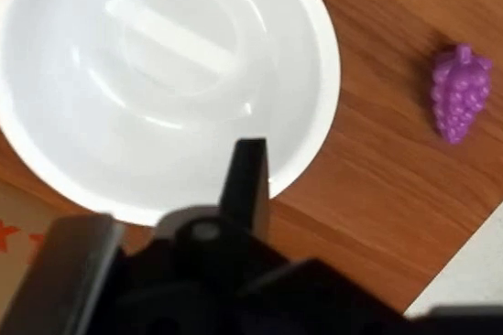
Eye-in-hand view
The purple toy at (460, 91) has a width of 4 cm.
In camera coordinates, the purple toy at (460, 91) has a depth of 45 cm.
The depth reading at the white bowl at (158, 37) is 46 cm.
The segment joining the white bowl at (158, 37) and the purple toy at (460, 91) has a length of 21 cm.
